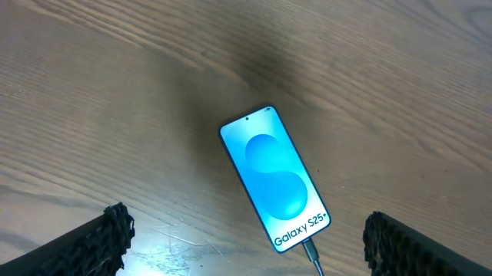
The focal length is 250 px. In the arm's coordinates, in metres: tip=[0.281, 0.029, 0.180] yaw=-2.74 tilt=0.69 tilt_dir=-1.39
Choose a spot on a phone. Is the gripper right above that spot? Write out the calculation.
Phone: at (282, 192)
Where the gripper would land: (216, 204)
Error right in the picture ≈ 0.074 m
Error up in the picture ≈ 0.013 m
Picture right, in the arm's axes = (cos(yaw), sin(yaw)) = (cos(-2.74), sin(-2.74)) = (-0.920, -0.391)
Picture up, in the arm's axes = (-sin(yaw), cos(yaw)) = (0.391, -0.920)
Move = error right × picture right + error up × picture up = 0.074 × (-0.920, -0.391) + 0.013 × (0.391, -0.920) = (-0.063, -0.041) m
Goal = tip + move = (0.281, 0.029) + (-0.063, -0.041) = (0.218, -0.012) m
Distance to move = √((-0.063)² + (-0.041)²) = 0.075 m
Lined up (within 0.02 m)? 0.075 ≥ 0.02, so no
